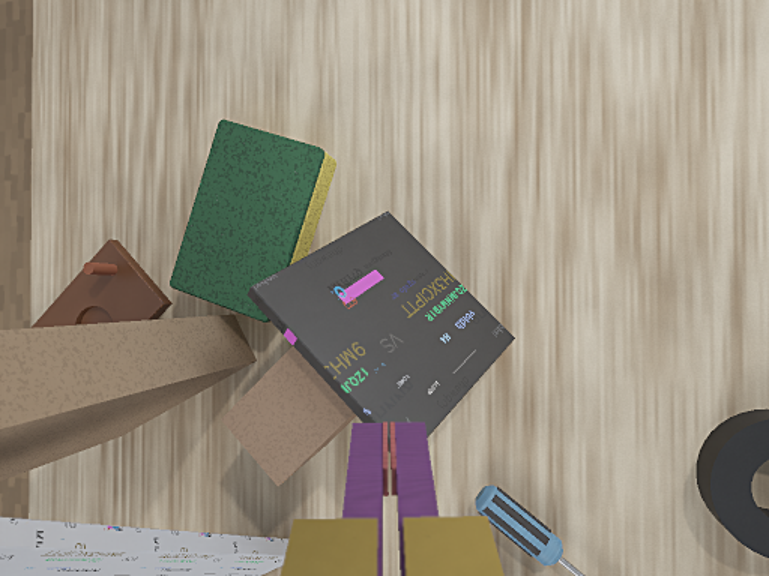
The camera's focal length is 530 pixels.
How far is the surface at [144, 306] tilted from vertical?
90 deg
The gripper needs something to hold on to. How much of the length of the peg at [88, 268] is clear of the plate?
2.0 cm
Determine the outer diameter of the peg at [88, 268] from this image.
0.7 cm
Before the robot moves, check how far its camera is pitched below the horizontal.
78 deg
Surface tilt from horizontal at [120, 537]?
90 deg
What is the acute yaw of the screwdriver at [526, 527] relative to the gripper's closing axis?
38 deg
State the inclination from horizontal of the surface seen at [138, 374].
90 deg
